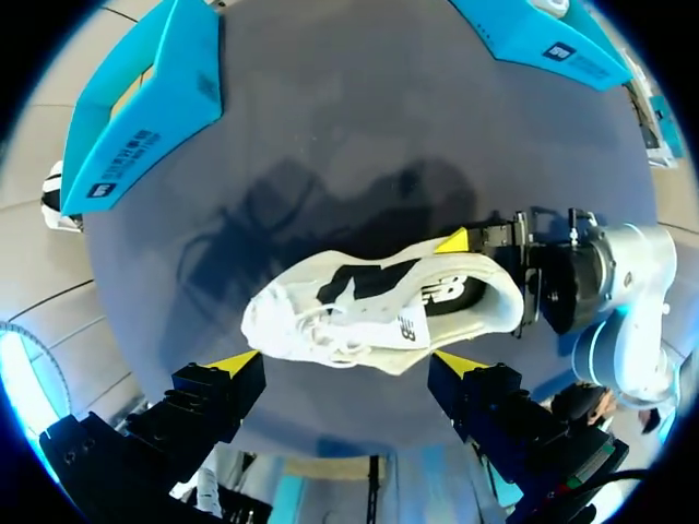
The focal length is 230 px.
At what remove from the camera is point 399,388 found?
0.302 meters

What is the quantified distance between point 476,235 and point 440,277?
0.061 meters

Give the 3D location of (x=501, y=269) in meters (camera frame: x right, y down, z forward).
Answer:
(0.128, 0.002, 0.162)

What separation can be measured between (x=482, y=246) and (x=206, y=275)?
0.346 meters

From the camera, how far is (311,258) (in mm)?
257

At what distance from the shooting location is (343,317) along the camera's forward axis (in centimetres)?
18.3

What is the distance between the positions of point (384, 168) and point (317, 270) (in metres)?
0.135

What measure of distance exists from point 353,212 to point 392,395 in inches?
10.55

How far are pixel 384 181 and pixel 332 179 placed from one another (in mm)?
59

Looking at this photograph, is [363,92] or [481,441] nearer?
[481,441]

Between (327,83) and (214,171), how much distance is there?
18.6 centimetres

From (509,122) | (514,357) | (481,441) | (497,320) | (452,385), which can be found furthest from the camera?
(514,357)

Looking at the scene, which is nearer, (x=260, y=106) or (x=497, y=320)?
(x=497, y=320)

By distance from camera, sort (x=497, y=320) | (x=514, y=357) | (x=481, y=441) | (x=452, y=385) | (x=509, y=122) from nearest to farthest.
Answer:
1. (x=481, y=441)
2. (x=452, y=385)
3. (x=497, y=320)
4. (x=509, y=122)
5. (x=514, y=357)

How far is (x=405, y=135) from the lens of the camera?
0.229 metres

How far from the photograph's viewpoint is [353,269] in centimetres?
22.4

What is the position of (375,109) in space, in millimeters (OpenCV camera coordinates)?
(32, -184, 224)

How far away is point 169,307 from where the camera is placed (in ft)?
1.024

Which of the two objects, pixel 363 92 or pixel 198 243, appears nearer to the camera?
pixel 363 92

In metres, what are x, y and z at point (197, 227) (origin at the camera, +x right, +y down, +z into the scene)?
(-0.214, -0.056, 0.274)

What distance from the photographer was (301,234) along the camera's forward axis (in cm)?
26.5

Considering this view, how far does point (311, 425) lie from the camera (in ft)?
1.108

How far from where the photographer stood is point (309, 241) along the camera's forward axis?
0.873 ft
